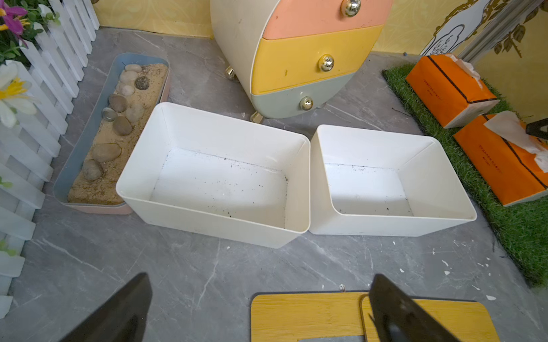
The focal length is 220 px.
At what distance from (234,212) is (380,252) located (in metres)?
0.233

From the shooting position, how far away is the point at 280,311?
0.293 meters

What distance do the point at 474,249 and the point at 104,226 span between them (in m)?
0.578

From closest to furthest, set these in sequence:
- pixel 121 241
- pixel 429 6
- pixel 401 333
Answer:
pixel 401 333, pixel 121 241, pixel 429 6

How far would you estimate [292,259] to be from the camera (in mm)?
327

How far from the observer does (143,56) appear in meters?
0.371

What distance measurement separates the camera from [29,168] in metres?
0.254

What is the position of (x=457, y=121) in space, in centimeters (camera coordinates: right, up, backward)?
(40.5, 10.5, -52.7)

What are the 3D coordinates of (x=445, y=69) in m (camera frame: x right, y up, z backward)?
(0.377, 0.212, -0.517)

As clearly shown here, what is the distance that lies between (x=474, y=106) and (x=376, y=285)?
573 millimetres

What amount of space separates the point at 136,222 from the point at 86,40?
0.348 meters

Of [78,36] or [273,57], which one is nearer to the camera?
[273,57]

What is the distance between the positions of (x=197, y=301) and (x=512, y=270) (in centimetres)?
51.1

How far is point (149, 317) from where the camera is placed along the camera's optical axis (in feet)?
0.834

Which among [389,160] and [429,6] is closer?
[389,160]

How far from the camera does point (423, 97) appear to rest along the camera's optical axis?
21.92 inches

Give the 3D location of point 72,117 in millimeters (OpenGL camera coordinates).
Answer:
(-325, 80, -332)

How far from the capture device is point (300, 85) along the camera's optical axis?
13.92 inches

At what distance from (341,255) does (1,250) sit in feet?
1.324

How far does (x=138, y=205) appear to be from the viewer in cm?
23.8

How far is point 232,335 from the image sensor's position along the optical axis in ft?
0.883

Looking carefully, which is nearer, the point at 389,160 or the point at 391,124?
the point at 389,160

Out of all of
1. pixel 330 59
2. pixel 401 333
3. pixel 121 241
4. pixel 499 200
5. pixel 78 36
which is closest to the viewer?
pixel 401 333
